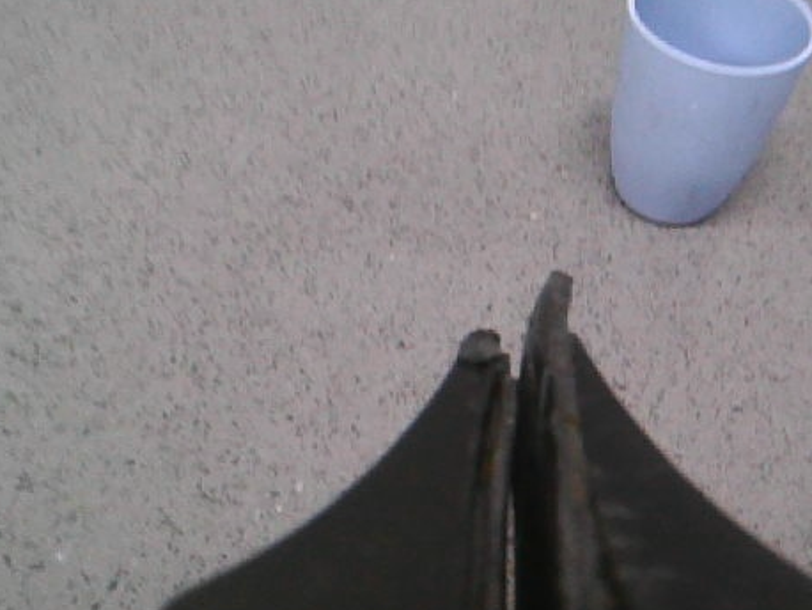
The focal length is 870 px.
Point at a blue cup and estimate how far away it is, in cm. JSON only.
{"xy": [720, 39], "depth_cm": 40.2}
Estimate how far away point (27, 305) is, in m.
0.349
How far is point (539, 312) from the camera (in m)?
0.130
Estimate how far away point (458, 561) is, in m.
0.065
